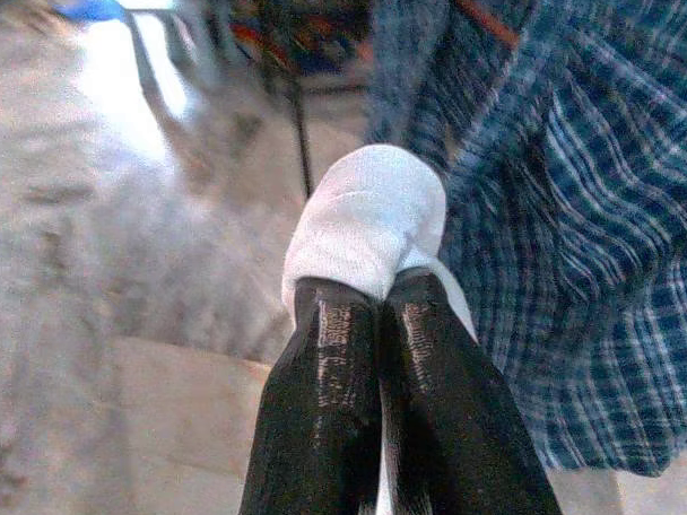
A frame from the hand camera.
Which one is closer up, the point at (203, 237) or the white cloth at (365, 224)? the white cloth at (365, 224)
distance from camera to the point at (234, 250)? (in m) roughly 1.016 m
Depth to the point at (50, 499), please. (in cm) roughly 69.9 cm
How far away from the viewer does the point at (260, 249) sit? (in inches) roughly 40.2 in
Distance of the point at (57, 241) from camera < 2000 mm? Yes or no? yes
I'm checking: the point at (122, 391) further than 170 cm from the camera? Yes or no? no
